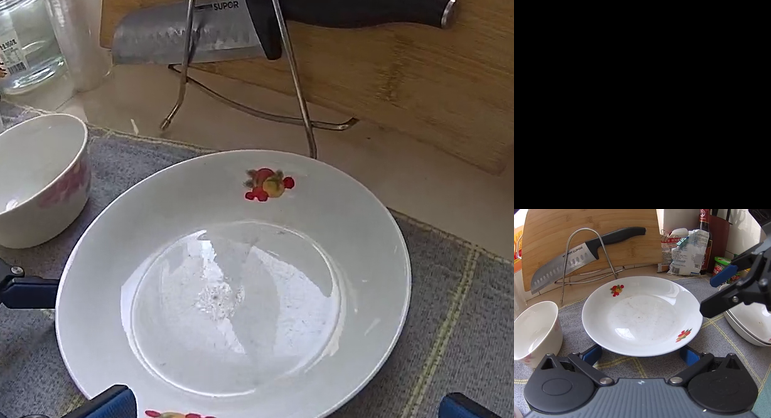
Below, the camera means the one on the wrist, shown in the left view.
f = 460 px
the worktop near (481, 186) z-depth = 29.1cm
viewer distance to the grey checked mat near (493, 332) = 21.3cm
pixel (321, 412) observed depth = 16.7cm
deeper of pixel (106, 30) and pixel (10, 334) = Pixel (106, 30)
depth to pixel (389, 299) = 20.5cm
